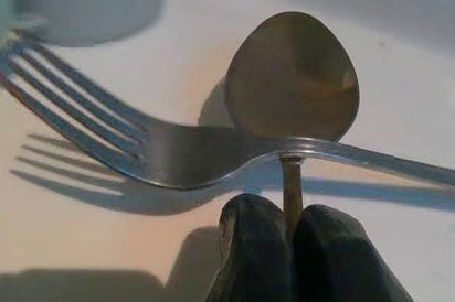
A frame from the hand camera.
the spoon aperture needed (inches) ... 1.7
